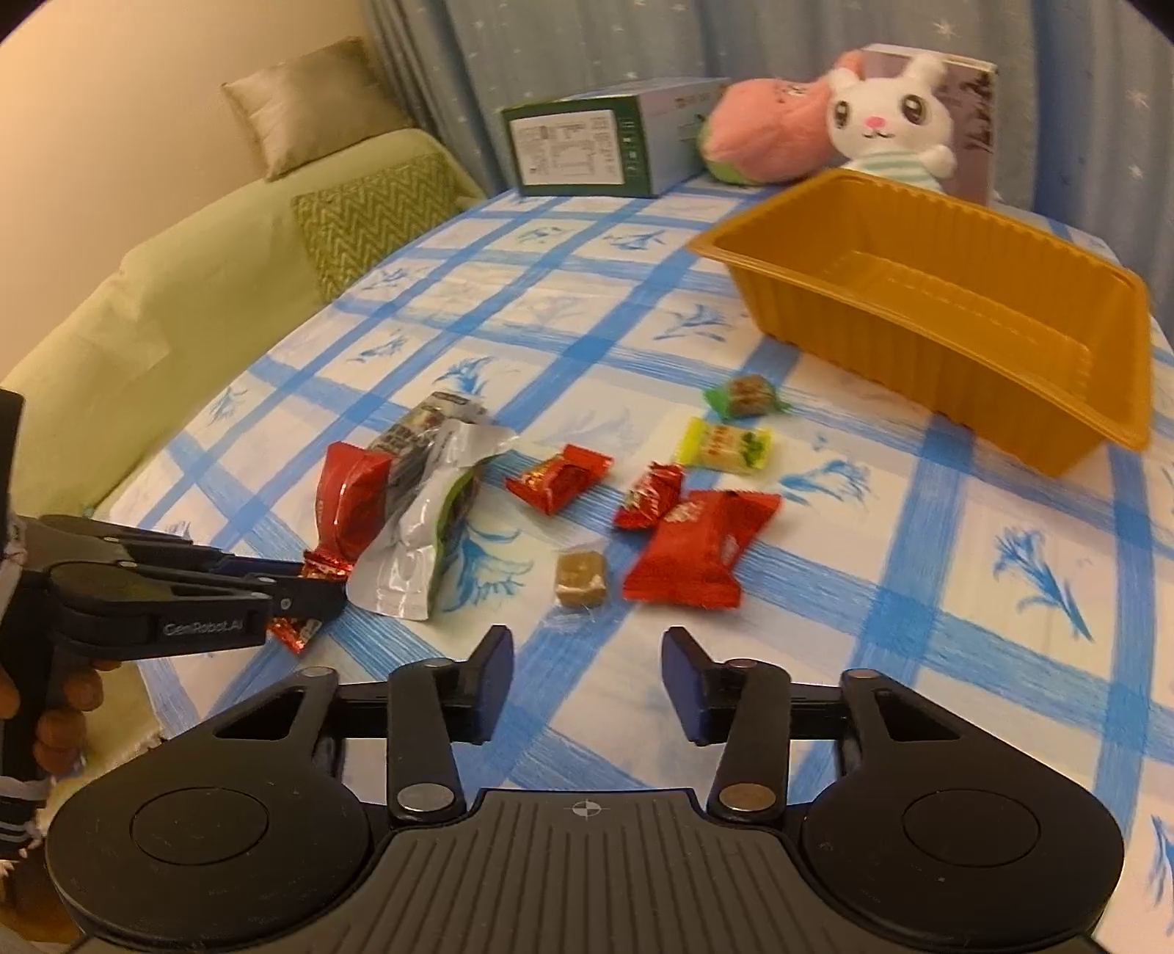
Which is at a greater distance from the camera, the white rabbit plush or the red packet seen at (560, 478)?
The white rabbit plush.
Of the two, the orange plastic tray and the zigzag cushion, which one is farther back?
The zigzag cushion.
is the red packet seen at (560, 478) thinner than 4.2cm across
Yep.
Measure the straight-line distance from the red packet seen at (560, 478) to the white rabbit plush seen at (894, 130). Measure in cm.
~41.7cm.
What is the longest dimension of the red packet seen at (560, 478)? Measure in cm.
~4.5cm.
